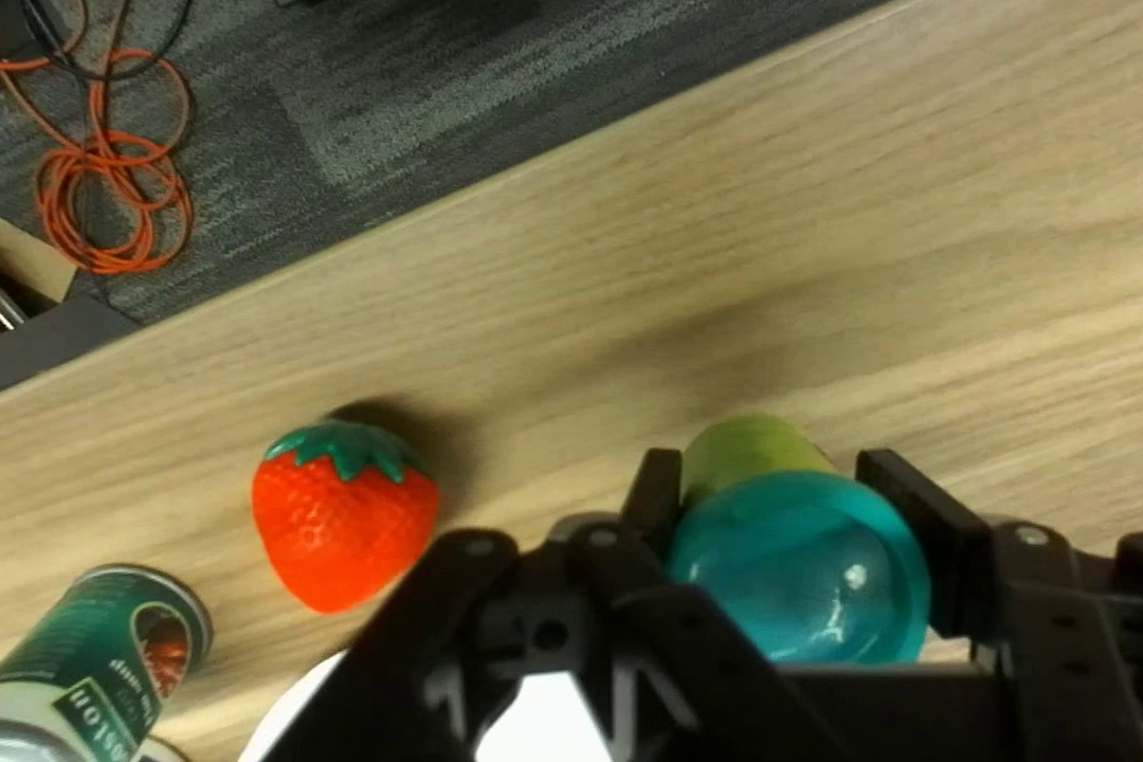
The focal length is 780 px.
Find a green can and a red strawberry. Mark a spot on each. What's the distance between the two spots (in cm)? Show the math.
Green can: pixel (68, 700), depth ~ 19.6 cm
Red strawberry: pixel (345, 490), depth ~ 18.6 cm
Offset in the image plane ~ 9.1 cm
Depth offset = 19.6 - 18.6 = 1.0 cm
Total distance = sqrt(offset in the image plane**2 + depth offset**2) = sqrt(9.1**2 + 1.0**2) = 9.2 cm
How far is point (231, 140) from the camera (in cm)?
121.7
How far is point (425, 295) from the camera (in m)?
0.205
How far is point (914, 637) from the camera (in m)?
0.139
